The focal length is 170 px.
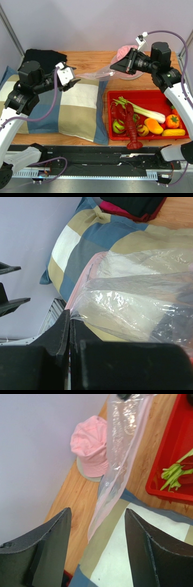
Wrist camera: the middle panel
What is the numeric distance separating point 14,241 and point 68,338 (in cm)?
72.2

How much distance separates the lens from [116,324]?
0.643 feet

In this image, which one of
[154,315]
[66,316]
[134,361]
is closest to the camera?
[134,361]

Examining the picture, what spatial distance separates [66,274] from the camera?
1.925 feet

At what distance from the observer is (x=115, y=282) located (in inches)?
8.89

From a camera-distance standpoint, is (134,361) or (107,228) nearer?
(134,361)

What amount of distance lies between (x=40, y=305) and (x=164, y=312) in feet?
2.626

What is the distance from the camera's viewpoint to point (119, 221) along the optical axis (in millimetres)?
552

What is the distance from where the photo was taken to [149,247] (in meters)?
0.391

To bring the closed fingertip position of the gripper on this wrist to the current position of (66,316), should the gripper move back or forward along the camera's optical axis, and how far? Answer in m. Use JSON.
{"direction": "back", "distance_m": 0.027}

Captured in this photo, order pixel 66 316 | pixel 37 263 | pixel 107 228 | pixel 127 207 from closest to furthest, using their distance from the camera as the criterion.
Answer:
pixel 66 316 → pixel 107 228 → pixel 127 207 → pixel 37 263

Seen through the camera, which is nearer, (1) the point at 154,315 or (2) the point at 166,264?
(1) the point at 154,315

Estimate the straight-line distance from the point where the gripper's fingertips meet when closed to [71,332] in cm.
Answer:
5.6

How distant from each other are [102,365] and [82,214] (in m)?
0.728

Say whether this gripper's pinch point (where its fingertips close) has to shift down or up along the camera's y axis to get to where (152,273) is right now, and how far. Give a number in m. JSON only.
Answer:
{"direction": "up", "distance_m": 0.044}

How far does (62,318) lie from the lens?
116 millimetres

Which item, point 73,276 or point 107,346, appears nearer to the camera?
point 107,346

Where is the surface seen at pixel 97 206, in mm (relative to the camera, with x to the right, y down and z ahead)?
(3, -359, 713)

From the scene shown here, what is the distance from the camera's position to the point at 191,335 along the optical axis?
0.630 feet

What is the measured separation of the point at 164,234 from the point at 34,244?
532mm

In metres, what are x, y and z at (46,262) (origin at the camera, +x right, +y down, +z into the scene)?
(-0.239, -0.150, 0.801)

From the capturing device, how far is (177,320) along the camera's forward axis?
195mm

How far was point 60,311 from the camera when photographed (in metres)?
0.856

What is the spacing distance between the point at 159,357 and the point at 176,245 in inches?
14.61

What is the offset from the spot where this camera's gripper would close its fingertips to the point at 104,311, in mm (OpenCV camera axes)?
(32, 4, 56)

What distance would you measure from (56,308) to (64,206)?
485mm

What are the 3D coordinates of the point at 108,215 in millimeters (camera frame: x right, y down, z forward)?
(40, -264, 597)
